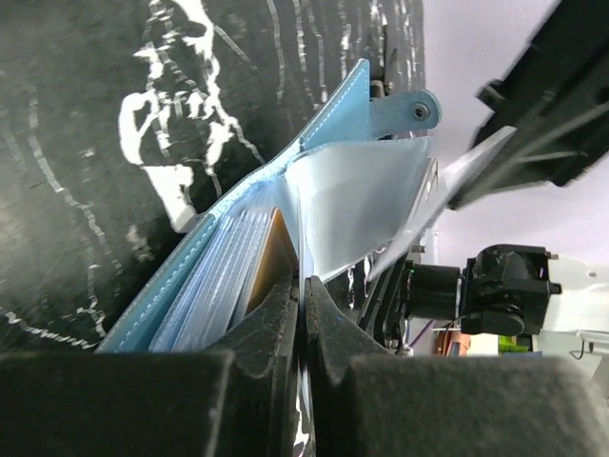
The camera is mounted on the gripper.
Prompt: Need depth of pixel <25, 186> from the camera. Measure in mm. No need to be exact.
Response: 91 mm

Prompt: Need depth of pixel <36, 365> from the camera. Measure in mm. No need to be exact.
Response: 33 mm

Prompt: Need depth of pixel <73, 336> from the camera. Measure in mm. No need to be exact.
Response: 104 mm

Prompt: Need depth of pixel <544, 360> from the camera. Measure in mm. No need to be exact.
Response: 34 mm

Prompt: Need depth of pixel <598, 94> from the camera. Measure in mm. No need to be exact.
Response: 188 mm

